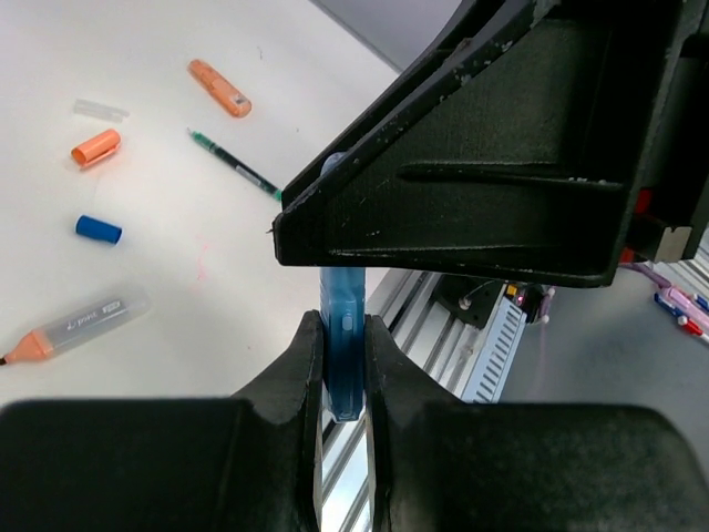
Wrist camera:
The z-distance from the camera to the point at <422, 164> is 9.8 centimeters.
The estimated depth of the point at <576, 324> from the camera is 56.2 centimeters.
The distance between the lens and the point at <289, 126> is 51.3 centimeters.
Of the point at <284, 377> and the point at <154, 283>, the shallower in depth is the point at <284, 377>.
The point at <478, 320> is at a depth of 48.1 centimeters.
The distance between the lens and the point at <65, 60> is 42.6 centimeters.
